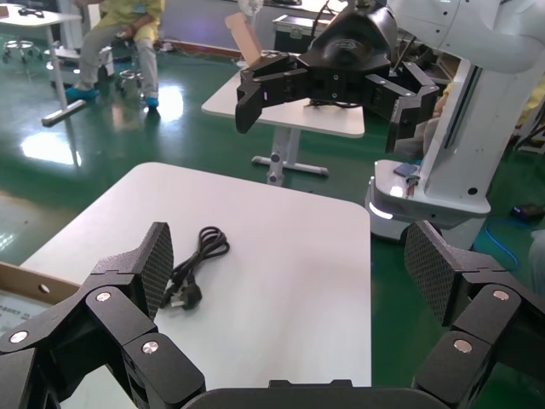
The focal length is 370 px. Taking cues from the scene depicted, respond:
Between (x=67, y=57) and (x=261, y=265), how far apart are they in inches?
143.52

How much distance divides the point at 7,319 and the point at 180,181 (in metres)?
0.483

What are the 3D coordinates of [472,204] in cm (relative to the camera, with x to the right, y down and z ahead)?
(94.1, 0.2, 176.6)

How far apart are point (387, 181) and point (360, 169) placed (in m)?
0.849

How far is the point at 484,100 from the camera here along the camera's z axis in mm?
1523

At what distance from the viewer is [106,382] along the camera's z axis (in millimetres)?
469

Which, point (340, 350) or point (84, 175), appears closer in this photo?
point (340, 350)

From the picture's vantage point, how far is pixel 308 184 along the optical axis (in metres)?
2.477

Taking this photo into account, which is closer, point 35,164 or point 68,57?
point 35,164

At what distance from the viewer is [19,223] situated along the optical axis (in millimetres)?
1816

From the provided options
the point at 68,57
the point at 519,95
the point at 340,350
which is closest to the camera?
the point at 340,350

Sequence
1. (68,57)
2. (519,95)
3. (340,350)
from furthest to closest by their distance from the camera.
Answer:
(68,57) → (519,95) → (340,350)

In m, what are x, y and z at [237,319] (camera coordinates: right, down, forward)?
(-0.056, 0.181, 0.582)

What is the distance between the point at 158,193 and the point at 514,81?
4.667ft

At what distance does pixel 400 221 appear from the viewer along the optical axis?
1.899 m

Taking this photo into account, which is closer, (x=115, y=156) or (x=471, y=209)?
(x=471, y=209)

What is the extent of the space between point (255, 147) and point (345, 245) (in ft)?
6.961

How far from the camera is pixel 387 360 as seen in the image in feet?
4.747

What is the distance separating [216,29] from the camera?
4.580 metres

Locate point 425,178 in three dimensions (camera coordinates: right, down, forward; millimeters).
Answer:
(740, -126, 1815)

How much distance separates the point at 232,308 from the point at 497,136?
58.76 inches

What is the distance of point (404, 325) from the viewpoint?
159.5 cm

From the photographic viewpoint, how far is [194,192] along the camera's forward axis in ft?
2.902
